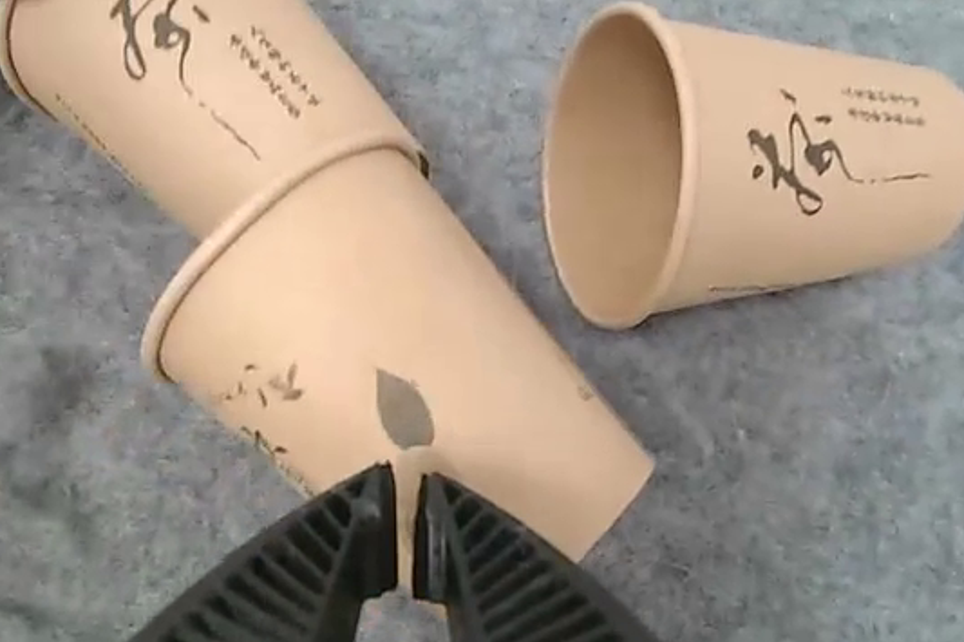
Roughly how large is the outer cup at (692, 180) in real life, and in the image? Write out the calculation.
Physical span ≈ 9.8 cm
Edge pixels: (544, 147), (946, 238)
Span in pixels = √((946 − 544)² + (238 − 147)²) = 412 px
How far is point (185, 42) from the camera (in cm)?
14.9
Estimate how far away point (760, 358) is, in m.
0.21
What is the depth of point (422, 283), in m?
0.14
